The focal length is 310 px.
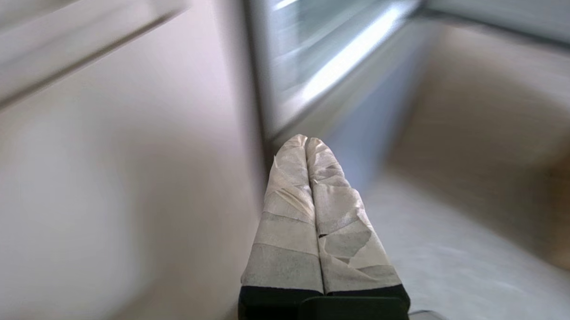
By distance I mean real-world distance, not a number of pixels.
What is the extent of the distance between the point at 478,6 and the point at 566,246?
1091mm

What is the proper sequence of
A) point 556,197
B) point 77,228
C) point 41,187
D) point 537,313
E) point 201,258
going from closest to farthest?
1. point 41,187
2. point 77,228
3. point 201,258
4. point 537,313
5. point 556,197

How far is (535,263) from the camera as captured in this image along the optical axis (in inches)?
49.09

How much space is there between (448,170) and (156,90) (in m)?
1.492

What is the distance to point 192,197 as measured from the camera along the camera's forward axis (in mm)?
501

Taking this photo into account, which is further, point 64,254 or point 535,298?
point 535,298

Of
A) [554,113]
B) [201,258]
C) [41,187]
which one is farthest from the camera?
[554,113]

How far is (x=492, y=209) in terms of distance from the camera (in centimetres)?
137.9

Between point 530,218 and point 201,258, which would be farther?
point 530,218

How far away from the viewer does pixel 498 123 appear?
165.3 centimetres

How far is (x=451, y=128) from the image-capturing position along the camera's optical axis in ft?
5.380

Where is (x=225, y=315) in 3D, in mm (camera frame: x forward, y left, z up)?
(1015, 200, -515)

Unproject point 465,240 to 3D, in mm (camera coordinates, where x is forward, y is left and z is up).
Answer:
(1305, -756, -339)

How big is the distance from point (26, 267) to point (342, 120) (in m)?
0.558

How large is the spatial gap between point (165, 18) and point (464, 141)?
1.653m

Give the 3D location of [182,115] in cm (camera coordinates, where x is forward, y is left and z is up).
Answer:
(39.0, 12.9, 5.6)

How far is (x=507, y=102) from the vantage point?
68.17 inches

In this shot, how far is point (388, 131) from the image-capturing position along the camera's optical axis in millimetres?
1159

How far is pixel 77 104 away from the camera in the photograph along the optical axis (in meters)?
0.274

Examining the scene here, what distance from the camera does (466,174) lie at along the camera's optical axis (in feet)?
4.858

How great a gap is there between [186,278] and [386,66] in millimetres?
648

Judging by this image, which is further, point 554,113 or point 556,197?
point 554,113

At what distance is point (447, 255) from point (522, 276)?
0.276 meters
